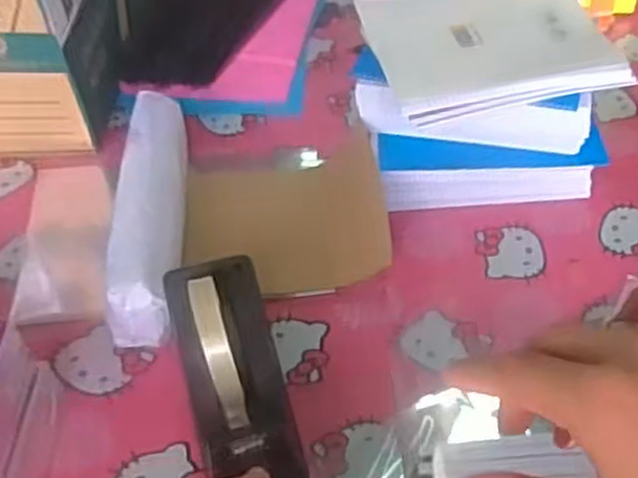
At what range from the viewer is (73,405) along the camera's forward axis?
0.783 m

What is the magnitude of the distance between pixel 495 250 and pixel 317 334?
218 millimetres

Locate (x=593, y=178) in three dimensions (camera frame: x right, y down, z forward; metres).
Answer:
(0.317, -0.070, 0.890)

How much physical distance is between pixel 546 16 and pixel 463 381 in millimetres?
727

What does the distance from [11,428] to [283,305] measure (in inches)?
10.70

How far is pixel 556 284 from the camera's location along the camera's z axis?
2.679 feet

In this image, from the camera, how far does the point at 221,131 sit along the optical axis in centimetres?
105.9

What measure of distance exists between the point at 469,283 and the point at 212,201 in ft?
1.056

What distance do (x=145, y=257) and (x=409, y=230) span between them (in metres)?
0.281

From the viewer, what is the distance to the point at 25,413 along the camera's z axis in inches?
27.48

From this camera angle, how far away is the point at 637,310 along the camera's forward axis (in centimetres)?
28.4

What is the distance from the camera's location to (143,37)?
1.174 metres

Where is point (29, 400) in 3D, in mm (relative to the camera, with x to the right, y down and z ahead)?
(-229, 136, 706)

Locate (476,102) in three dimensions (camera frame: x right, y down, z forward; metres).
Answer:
(0.168, -0.142, 0.839)

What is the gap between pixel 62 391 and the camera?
0.791m

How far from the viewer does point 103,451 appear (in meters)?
0.741

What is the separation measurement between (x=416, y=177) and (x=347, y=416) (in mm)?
271

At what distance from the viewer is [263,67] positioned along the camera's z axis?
3.775 ft
